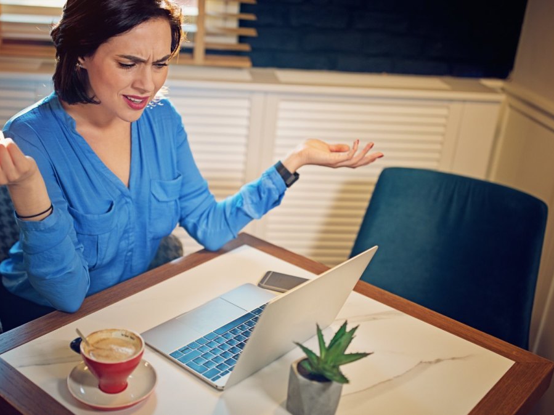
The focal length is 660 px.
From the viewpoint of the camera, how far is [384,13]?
2459 mm

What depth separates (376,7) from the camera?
2449 millimetres

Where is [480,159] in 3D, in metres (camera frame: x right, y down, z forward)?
(0.75, -0.18, 2.47)

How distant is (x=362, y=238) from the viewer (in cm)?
191

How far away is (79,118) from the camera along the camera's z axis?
4.94 ft

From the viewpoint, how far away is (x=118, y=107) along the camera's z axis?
1.43 metres

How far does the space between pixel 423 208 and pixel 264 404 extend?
946 mm

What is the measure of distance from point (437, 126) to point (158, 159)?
1.18 m

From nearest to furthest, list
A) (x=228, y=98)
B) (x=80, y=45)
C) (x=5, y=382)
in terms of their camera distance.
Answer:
1. (x=5, y=382)
2. (x=80, y=45)
3. (x=228, y=98)

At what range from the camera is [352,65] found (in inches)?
99.3

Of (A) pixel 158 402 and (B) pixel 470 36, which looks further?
(B) pixel 470 36

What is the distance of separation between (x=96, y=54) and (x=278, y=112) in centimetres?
98

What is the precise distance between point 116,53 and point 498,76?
172cm

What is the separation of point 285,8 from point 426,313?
137cm

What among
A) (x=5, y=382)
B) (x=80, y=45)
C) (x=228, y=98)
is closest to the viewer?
(x=5, y=382)

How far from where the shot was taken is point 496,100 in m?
2.39

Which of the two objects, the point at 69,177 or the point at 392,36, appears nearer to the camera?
the point at 69,177

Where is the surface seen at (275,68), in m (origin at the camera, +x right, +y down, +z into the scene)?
(-0.01, -0.52, 2.47)

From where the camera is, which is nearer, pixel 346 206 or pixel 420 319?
pixel 420 319

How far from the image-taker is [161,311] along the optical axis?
52.1 inches

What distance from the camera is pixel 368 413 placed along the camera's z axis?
1.11 meters

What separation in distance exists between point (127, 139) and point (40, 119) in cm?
22

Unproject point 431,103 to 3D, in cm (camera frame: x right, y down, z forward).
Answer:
(55, -37, 237)
